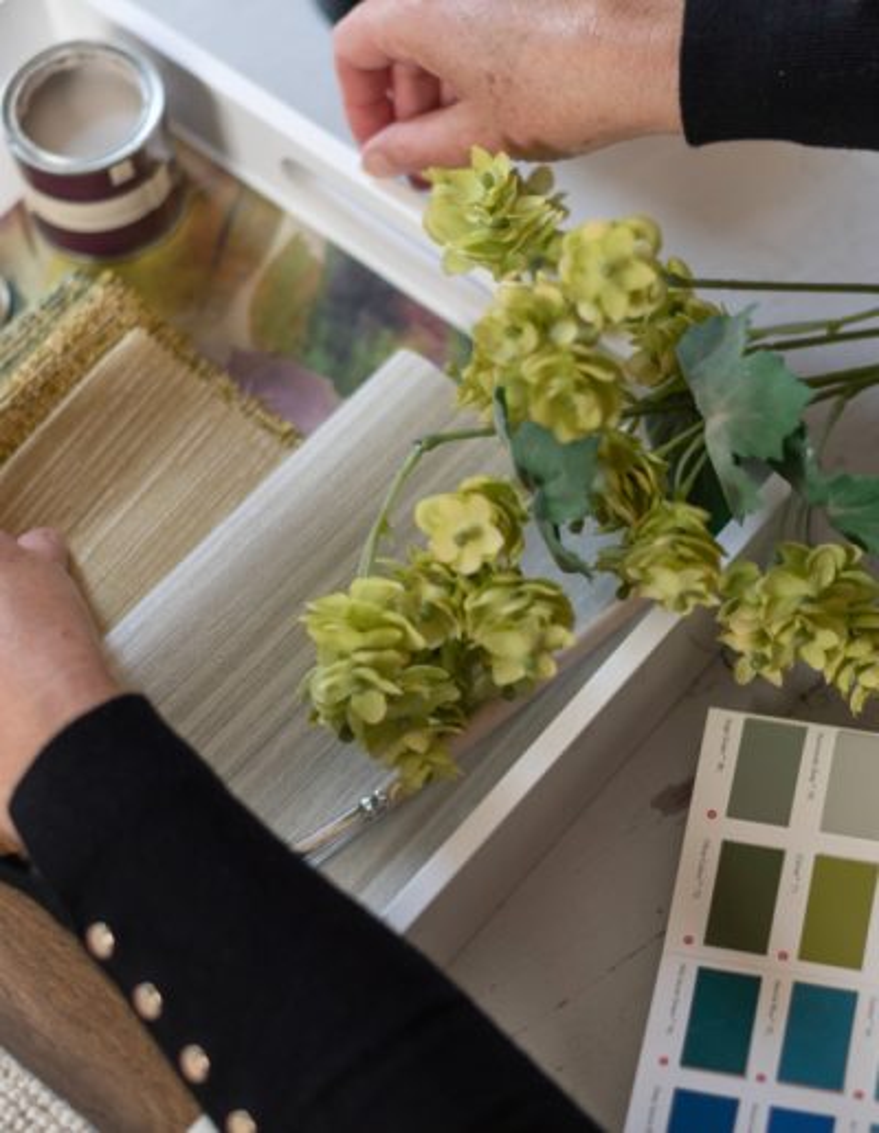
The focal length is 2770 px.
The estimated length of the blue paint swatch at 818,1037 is 0.043 meters.
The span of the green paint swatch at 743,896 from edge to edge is 0.027 meters.
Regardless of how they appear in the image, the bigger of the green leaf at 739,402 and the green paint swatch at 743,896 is the green leaf.
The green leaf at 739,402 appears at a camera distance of 1.126 meters.
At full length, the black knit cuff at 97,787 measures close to 0.076 meters.
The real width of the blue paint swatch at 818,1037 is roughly 0.028 meters.
